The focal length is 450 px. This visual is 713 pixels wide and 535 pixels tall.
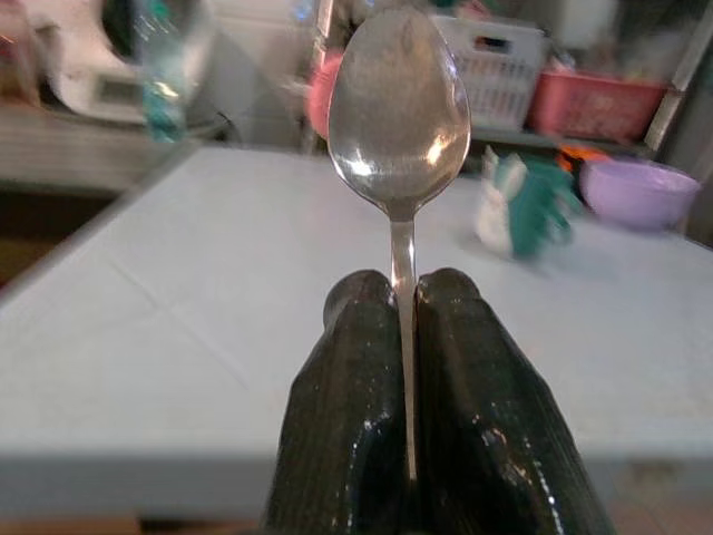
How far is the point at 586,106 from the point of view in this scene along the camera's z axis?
0.871 meters

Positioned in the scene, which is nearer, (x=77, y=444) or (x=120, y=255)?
(x=77, y=444)

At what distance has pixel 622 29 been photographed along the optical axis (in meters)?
0.932

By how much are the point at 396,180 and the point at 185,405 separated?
0.168 meters

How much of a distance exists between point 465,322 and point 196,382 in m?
0.202

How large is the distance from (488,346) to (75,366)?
24.3 cm

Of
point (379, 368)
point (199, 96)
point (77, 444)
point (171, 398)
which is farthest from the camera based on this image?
point (199, 96)

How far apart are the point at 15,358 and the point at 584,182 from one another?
723 millimetres

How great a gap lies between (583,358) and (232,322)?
0.797ft

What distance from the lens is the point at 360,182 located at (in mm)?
122

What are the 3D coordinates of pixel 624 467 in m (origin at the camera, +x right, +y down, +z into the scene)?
(0.139, 0.107, 0.229)

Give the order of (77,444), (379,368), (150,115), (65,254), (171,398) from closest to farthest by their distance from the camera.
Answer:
(379,368), (77,444), (171,398), (65,254), (150,115)

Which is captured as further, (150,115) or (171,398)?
(150,115)

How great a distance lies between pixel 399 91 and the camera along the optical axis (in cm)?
12.1

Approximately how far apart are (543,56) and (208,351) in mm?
827

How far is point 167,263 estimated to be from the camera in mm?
362

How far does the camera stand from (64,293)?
0.300 metres

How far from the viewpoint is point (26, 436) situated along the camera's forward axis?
193 mm

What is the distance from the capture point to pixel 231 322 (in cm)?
29.3

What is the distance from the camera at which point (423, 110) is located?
119mm

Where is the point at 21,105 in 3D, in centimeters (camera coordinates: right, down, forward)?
(-71.0, -32.9, 95.3)

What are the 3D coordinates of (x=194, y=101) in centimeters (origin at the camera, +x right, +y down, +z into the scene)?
(-32.0, -31.5, 89.0)

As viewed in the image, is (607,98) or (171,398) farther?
(607,98)
